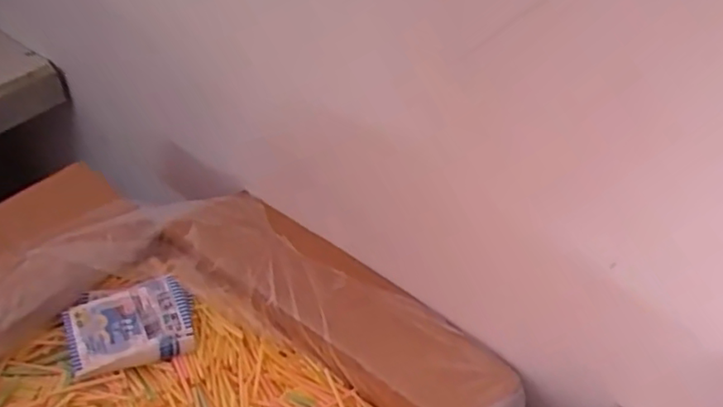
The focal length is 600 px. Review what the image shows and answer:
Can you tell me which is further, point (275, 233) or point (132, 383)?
point (275, 233)

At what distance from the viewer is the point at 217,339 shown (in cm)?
56.6

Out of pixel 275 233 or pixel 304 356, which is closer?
pixel 304 356

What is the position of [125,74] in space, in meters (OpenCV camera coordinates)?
(-0.256, -0.139, 0.649)

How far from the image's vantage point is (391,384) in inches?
20.25

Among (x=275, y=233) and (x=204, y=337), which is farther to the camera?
(x=275, y=233)

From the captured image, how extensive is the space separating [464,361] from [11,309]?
1.337 feet

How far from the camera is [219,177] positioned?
0.81 m

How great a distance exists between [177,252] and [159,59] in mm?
195

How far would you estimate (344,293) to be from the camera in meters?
0.59

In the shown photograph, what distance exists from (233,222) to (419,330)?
21.4cm

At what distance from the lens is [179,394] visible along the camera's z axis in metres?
0.54

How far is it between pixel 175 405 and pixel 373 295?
0.676 ft

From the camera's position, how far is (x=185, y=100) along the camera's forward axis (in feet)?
2.21

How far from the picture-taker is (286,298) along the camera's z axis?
567 mm

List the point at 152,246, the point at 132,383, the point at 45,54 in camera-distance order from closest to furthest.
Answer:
the point at 132,383, the point at 152,246, the point at 45,54

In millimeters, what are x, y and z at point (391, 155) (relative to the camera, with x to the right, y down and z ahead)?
(32, -51, 639)

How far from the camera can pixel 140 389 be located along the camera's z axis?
1.738ft

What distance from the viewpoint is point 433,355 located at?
0.55 metres

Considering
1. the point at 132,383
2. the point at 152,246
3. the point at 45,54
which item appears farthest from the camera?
the point at 45,54

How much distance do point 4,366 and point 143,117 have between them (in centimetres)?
31.3

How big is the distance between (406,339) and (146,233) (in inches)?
10.85

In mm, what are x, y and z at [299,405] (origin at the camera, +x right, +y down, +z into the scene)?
(-56, 184, 545)
